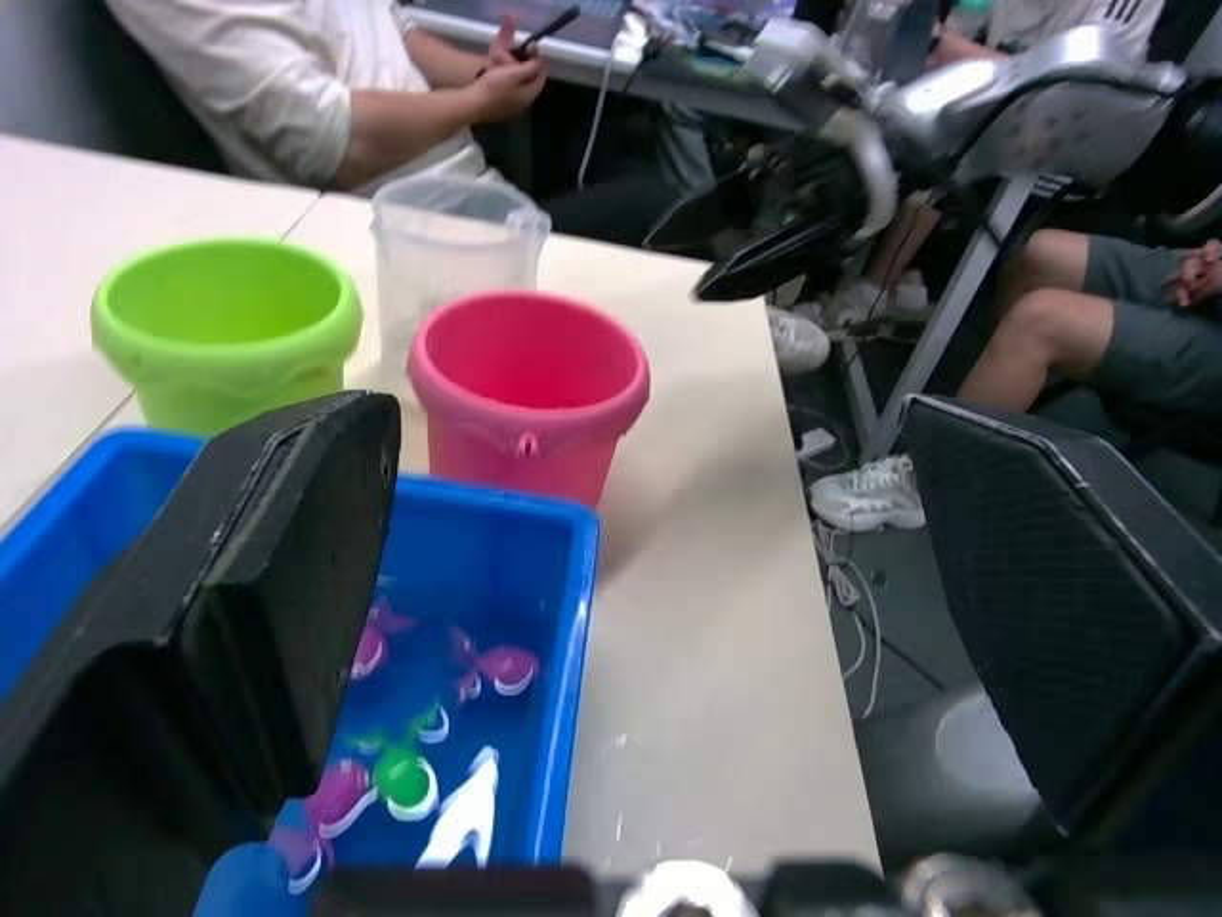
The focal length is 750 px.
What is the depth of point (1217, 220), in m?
0.365
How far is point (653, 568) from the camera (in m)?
0.404
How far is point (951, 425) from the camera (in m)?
0.086
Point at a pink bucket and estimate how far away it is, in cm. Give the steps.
Position in the image: (541, 430)
Opposite edges: (408, 369), (639, 413)
Size in pixels = √((639 − 408)² + (413 − 369)²) = 235 px
Real size ≈ 10.7 cm
Depth = focal length × real size / size in pixels = 750 × 10.7 / 235 = 34.1 cm
